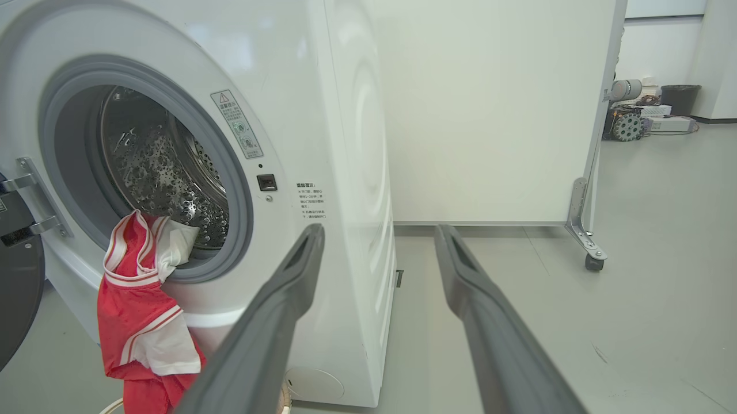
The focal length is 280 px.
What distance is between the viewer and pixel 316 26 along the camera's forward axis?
26.3cm

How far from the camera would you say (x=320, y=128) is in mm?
291

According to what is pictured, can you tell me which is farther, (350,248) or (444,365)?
(444,365)

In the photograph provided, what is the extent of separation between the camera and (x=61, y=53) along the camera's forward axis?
1.015 feet

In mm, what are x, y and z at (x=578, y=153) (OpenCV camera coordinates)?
(638, -215, 815)

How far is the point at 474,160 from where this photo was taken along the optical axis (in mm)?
876

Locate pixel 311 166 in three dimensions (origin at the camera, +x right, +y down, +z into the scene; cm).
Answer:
(-5.9, -6.5, 30.9)

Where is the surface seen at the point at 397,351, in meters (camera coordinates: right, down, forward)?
(0.075, 0.292, 0.646)

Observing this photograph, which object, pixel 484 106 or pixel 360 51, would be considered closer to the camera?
pixel 360 51

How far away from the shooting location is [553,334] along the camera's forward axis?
2.091 feet

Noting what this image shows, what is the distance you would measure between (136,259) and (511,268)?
91.7cm

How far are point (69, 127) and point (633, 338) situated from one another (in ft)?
3.661

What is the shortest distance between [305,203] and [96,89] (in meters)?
0.334

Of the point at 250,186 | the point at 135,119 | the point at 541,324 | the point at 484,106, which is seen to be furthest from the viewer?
the point at 484,106

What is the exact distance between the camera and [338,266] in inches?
14.33

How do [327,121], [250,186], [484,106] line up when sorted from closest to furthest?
[327,121] → [250,186] → [484,106]

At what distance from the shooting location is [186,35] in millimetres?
276

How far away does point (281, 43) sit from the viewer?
0.872ft

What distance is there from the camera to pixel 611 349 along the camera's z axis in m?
0.578

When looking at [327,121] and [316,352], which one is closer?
[327,121]

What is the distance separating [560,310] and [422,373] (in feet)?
1.306

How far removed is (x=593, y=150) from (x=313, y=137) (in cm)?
90.0

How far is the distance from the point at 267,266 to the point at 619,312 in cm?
82.5
